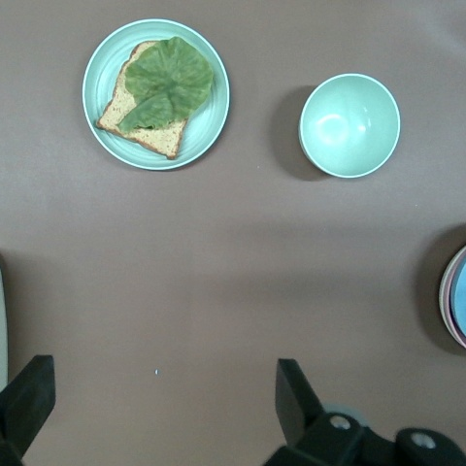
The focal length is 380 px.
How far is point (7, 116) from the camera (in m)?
0.53
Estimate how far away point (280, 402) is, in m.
0.14
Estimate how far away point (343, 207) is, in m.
0.56
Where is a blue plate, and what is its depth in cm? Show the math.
Position in the image: (204, 126)
Edges: (156, 19), (156, 169)
Apparent size = 169 - 19 = 150 px
Real size ≈ 20.0 cm
Depth = focal length × real size / apparent size = 380 × 20.0 / 150 = 50.7 cm
